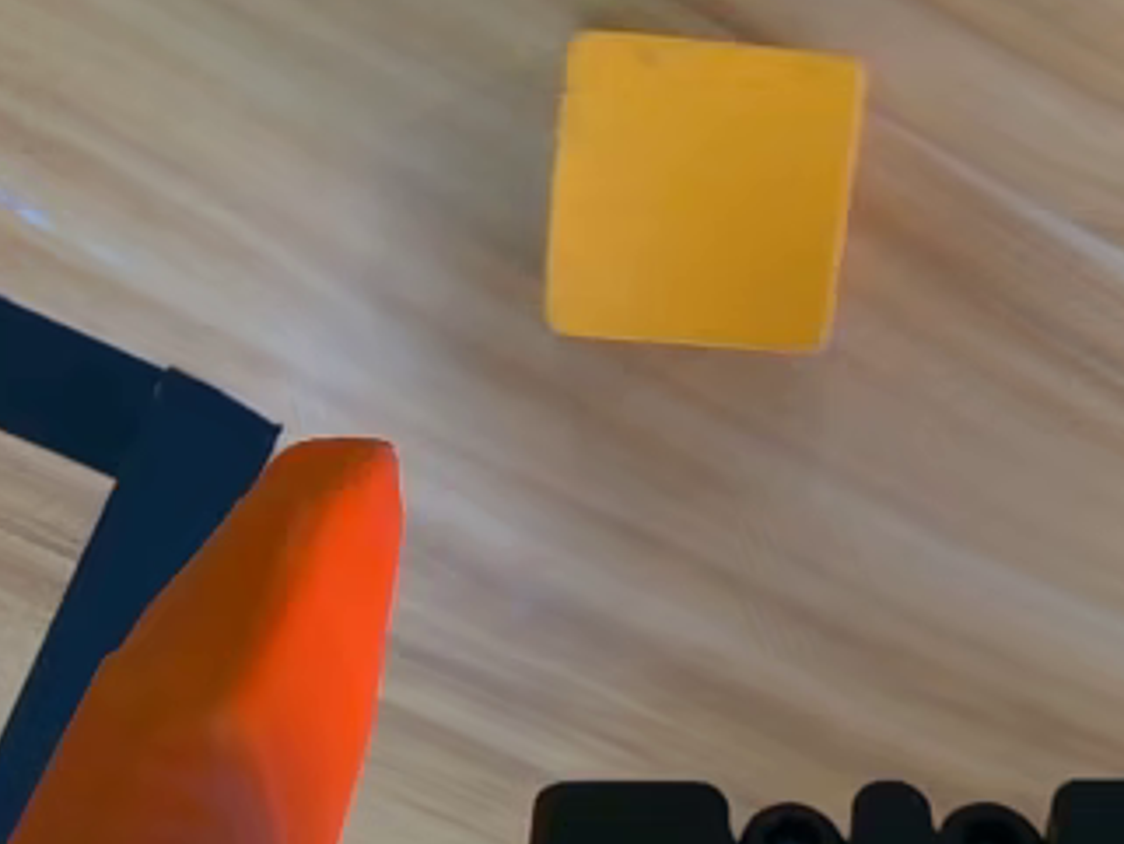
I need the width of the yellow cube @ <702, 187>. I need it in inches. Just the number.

1.5

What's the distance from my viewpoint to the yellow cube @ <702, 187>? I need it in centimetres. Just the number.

17.7

